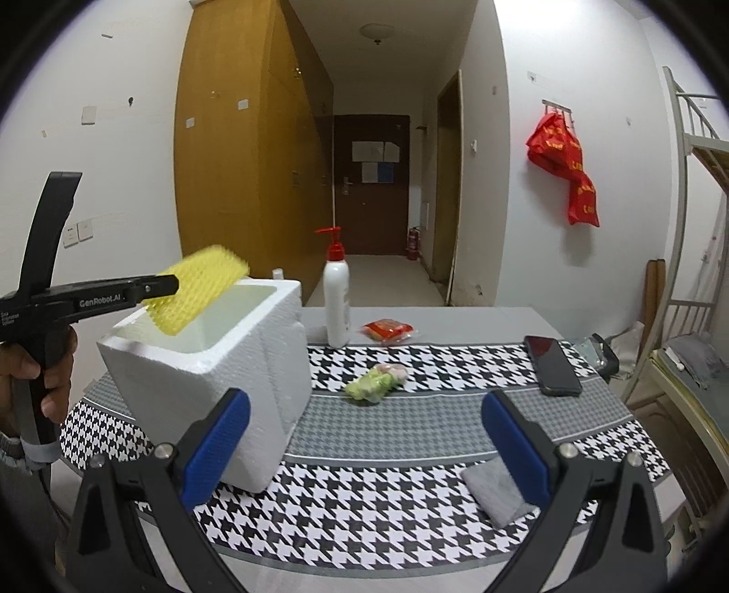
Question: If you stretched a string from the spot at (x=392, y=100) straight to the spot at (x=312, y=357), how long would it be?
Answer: Straight line: 3941 millimetres.

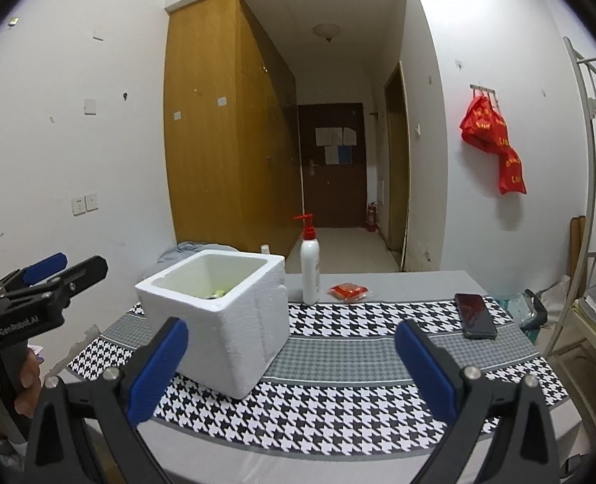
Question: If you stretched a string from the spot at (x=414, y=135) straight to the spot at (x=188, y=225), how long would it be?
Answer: Straight line: 1908 millimetres.

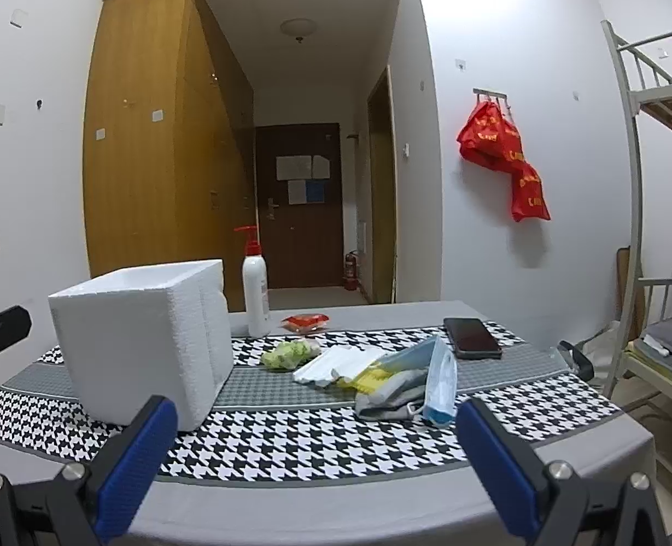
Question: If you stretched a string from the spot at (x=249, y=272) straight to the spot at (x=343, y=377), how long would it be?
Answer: Straight line: 272 millimetres.

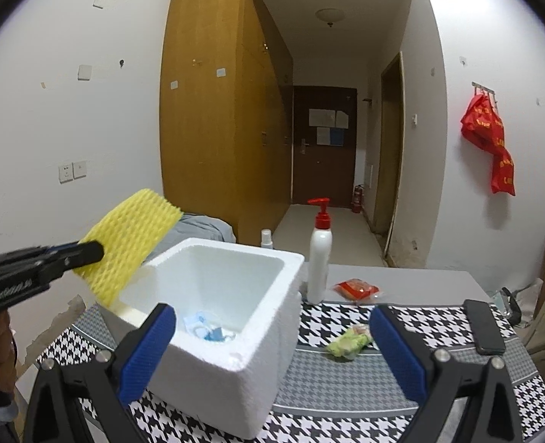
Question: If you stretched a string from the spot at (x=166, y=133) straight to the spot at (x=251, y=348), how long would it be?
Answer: Straight line: 1664 millimetres.

